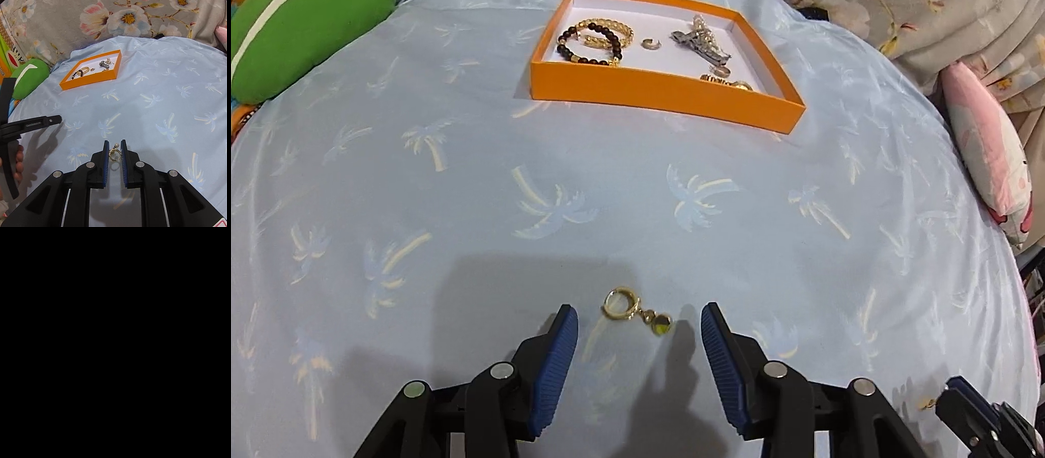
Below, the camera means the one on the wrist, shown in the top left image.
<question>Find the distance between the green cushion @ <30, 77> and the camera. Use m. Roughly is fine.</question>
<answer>0.53 meters from the camera.</answer>
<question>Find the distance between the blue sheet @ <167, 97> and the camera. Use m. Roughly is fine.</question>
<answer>0.20 meters from the camera.</answer>
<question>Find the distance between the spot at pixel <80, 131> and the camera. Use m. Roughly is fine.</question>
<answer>0.20 meters from the camera.</answer>
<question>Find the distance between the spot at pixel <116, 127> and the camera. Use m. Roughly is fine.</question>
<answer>0.19 meters from the camera.</answer>
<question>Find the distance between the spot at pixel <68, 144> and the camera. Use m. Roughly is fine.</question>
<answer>0.19 meters from the camera.</answer>
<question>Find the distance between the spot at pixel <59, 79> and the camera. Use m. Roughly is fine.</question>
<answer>0.46 meters from the camera.</answer>
